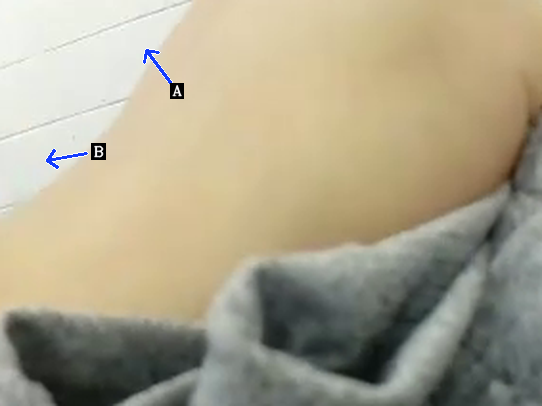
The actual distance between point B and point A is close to 40 centimetres.
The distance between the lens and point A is 169 centimetres.
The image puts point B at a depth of 179 centimetres.
